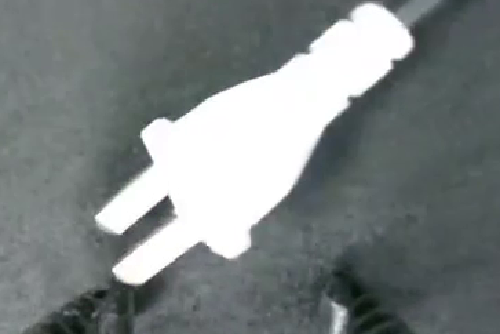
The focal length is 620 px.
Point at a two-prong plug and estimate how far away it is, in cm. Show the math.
Pixel: (247, 156)
Endpoints: (121, 279), (327, 29)
Apparent size = sqrt((327 - 121)^2 + (279 - 29)^2) = 324 px
Real size ≈ 5.2 cm
Distance = focal length * real size / apparent size = 620 * 5.2 / 324 = 10.0 cm
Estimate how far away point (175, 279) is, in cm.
12.4
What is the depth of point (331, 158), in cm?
10.7
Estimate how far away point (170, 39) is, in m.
0.097
